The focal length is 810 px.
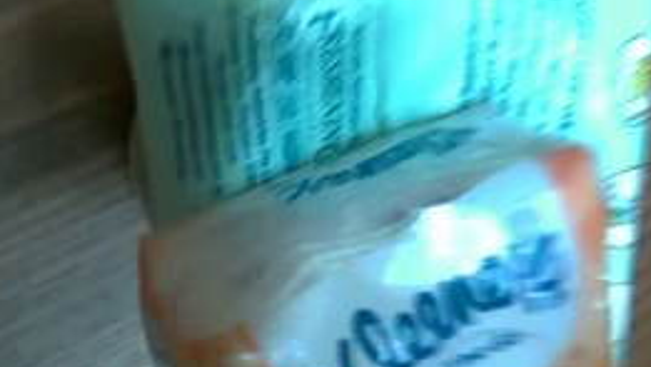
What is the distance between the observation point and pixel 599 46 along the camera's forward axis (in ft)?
0.355

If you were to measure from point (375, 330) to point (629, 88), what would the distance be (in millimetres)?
55

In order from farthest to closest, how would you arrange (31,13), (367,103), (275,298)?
(31,13), (367,103), (275,298)

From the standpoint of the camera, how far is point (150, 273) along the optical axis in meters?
0.086

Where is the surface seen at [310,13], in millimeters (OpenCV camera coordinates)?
(-2, -20, 97)

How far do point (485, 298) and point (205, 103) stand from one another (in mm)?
40

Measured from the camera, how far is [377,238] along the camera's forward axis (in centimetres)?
8.3

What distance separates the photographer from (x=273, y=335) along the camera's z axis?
79 millimetres

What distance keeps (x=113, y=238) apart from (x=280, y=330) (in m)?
0.138

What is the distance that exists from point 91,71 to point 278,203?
0.120 meters

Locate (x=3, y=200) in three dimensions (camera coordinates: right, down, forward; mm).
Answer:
(-77, 4, 195)

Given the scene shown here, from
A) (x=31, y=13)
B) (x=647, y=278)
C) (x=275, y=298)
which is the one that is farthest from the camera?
(x=647, y=278)

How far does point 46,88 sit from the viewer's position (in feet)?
0.626

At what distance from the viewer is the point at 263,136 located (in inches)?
3.94

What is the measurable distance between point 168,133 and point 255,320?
32 millimetres

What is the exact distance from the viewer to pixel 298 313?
0.079 meters

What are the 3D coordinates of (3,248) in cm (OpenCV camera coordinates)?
(-7.8, 1.6, 19.8)

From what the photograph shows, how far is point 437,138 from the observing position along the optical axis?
98 millimetres

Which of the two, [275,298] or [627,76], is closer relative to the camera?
[275,298]

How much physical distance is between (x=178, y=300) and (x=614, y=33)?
0.068 metres

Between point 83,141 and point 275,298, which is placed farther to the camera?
point 83,141

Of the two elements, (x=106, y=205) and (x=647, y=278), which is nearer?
(x=106, y=205)

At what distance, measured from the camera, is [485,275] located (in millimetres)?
85
